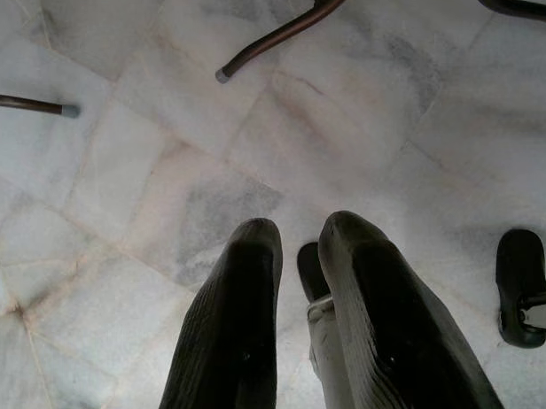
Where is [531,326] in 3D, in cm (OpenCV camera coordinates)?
(40.2, 19.0, 55.1)

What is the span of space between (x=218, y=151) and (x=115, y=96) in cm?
24.5

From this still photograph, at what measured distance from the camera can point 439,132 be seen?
62.7 cm

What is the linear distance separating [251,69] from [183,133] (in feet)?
0.57

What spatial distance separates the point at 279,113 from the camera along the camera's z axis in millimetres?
662

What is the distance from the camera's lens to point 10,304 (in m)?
0.72

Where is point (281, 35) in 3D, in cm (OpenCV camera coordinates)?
(1.4, -26.3, 55.6)

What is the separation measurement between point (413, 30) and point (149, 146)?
1.757 ft

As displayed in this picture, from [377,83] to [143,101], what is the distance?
446 mm

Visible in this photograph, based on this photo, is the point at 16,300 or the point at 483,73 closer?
the point at 483,73

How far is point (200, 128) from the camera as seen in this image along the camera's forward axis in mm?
681

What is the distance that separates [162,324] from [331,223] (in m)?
0.66

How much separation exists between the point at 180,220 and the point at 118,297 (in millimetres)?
194

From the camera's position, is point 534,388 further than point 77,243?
No

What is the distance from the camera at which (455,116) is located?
625 mm

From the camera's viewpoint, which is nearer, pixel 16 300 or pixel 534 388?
pixel 534 388

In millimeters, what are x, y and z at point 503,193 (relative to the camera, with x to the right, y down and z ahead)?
(394, -19, 605)

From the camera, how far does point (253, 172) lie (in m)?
0.66

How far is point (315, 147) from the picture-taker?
652mm

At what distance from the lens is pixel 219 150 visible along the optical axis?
0.67 metres

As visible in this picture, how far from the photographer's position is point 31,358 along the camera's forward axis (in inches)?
28.02
